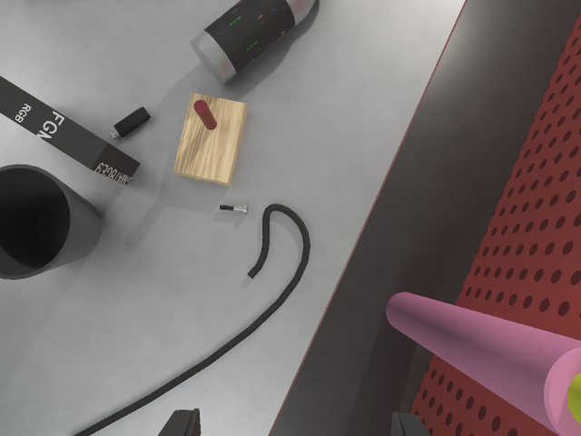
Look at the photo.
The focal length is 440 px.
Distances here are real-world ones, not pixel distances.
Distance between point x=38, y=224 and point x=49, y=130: 4 inches
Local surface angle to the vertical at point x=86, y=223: 9°
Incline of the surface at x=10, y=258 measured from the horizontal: 80°
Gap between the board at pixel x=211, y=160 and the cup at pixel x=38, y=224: 3 inches
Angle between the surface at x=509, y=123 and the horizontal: 0°
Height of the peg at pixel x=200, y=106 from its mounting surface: 2 inches
